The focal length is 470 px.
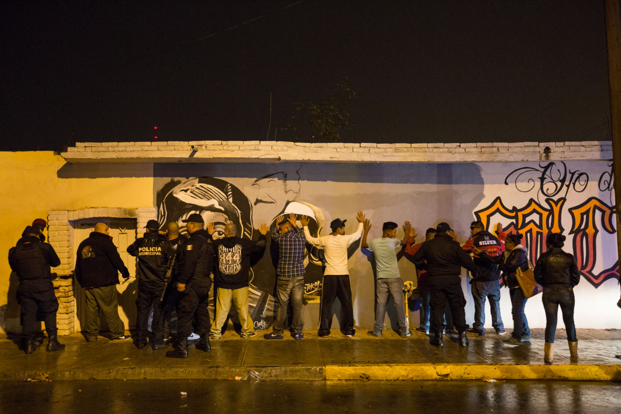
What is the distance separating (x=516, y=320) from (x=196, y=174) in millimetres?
6365

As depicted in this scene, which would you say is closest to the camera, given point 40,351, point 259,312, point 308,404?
point 308,404

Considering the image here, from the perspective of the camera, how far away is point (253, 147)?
343 inches

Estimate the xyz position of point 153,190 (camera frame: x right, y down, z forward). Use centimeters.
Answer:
(-303, -32, 909)

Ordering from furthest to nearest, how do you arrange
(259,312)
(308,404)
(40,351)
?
(259,312) → (40,351) → (308,404)

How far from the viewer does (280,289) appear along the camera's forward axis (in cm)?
840

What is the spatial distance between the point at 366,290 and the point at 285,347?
2145 mm

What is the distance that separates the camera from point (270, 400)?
18.6ft

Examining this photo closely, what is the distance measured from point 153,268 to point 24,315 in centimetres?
221

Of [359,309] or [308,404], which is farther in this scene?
[359,309]

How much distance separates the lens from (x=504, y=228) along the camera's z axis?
920 cm

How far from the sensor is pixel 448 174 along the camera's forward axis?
9273 millimetres

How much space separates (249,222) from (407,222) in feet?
9.99

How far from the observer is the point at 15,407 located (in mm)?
5445

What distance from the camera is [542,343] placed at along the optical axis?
7906 millimetres

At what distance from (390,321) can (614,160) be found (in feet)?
15.4

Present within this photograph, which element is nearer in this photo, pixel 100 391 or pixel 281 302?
pixel 100 391

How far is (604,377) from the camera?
21.4 feet

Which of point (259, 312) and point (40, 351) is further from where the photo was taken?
point (259, 312)

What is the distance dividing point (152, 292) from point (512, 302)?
20.1ft

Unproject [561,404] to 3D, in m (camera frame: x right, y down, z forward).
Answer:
(2.93, 2.31, 5.51)

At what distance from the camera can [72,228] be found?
9094 millimetres

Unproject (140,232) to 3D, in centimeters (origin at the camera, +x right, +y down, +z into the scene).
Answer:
(-320, 47, 888)
